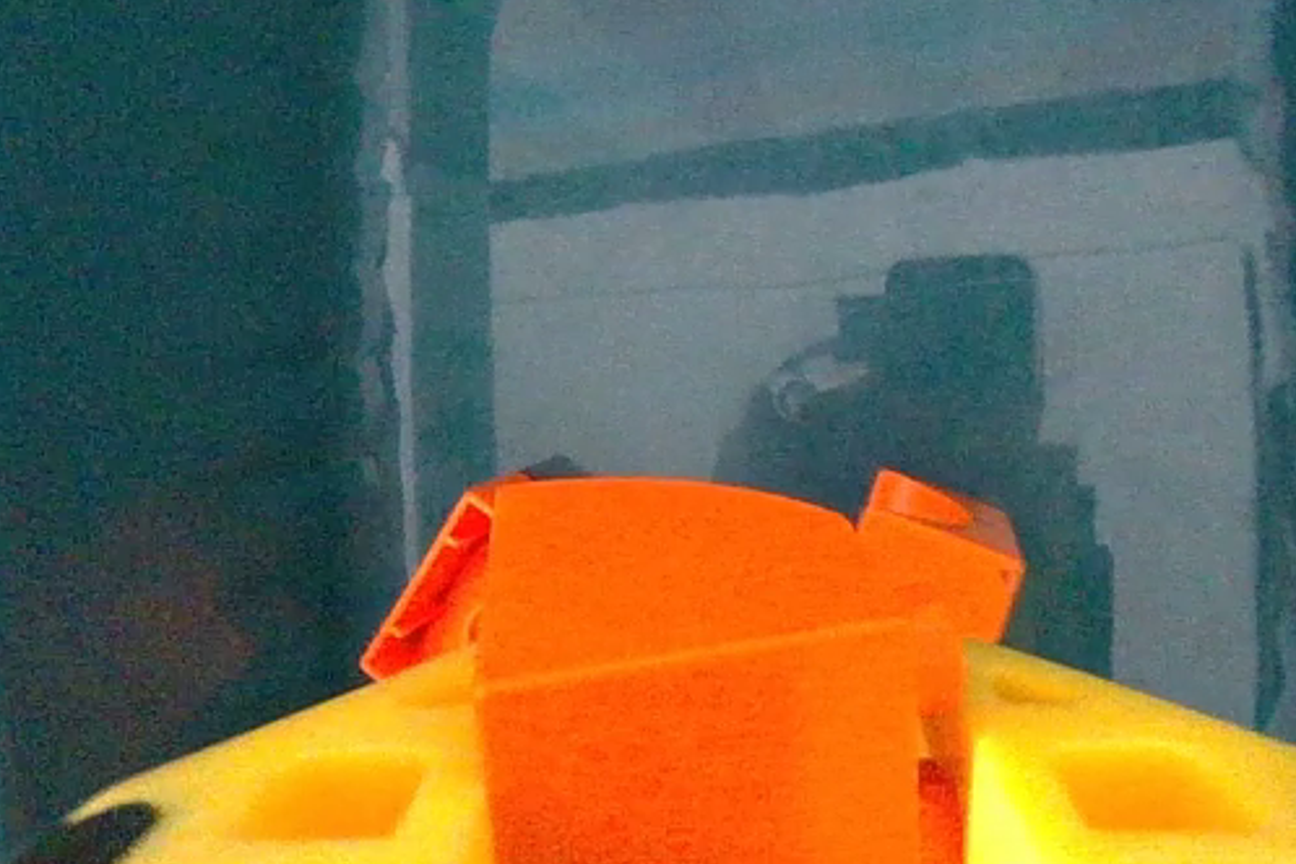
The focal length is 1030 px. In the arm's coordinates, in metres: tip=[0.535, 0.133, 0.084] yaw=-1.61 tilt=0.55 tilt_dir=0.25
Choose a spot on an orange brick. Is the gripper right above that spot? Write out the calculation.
Orange brick: at (683, 696)
Going straight down, the gripper lands at: (738, 693)
Error right in the picture ≈ 0.002 m
Error up in the picture ≈ 0.008 m
Picture right, in the arm's axes = (cos(yaw), sin(yaw)) = (cos(-1.61), sin(-1.61)) = (-0.039, -0.999)
Picture up, in the arm's axes = (-sin(yaw), cos(yaw)) = (0.999, -0.039)
Move = error right * picture right + error up * picture up = 0.002 * (-0.039, -0.999) + 0.008 * (0.999, -0.039) = (0.008, -0.002) m
Goal = tip + move = (0.535, 0.133) + (0.008, -0.002) = (0.543, 0.131) m
Distance to move = sqrt(0.008^2 + (-0.002)^2) = 0.008 m
Lined up (within 0.02 m)? 0.008 < 0.02, so yes
